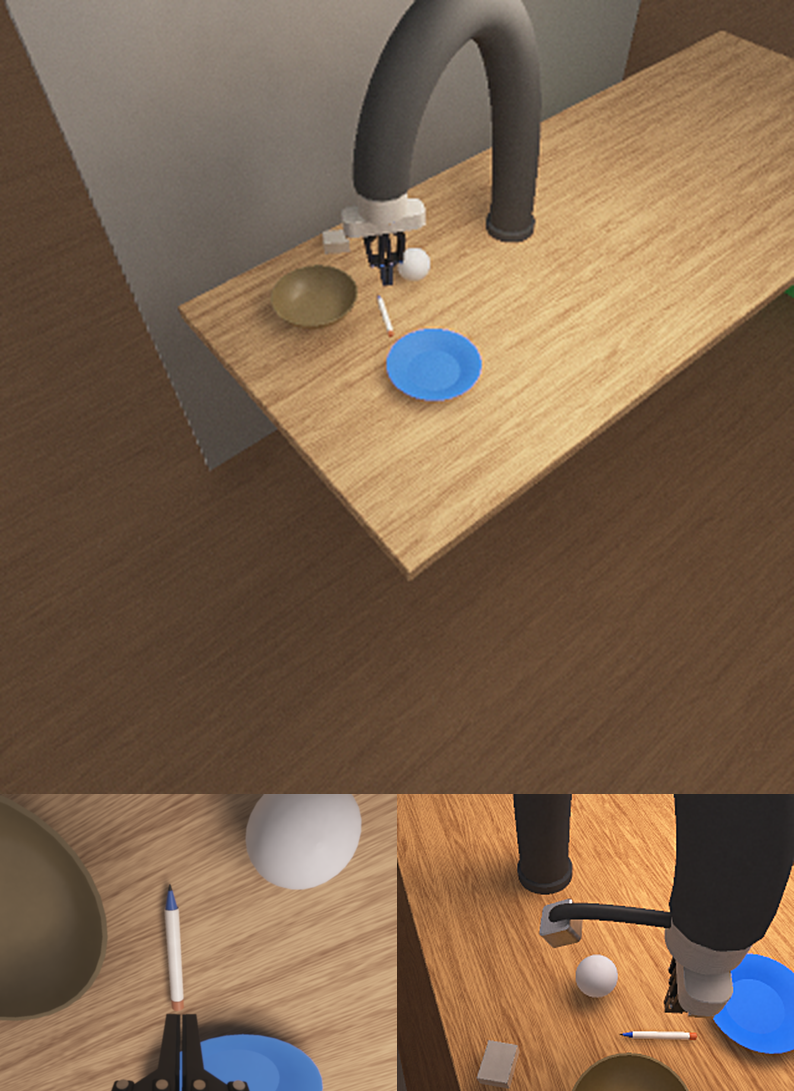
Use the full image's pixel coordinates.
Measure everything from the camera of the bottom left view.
### The pen is the target. How far do I shift sideways and vertically to align?
Shift it 0.5 cm to the left and 0.8 cm up.

### displacement to the plate located at column 264, row 1072, fingertip origin, gripper axes
Approximately 7.3 cm to the right, 11.8 cm down and 7.7 cm forward.

### I want to know the distance between the gripper fingertips and the bowl located at column 29, row 915.
Distance is 13.2 cm.

### Work out how the tool tip must move in its own frame to touch the ball.
I'd say 5.5 cm to the right, 9.2 cm up and 2.4 cm forward.

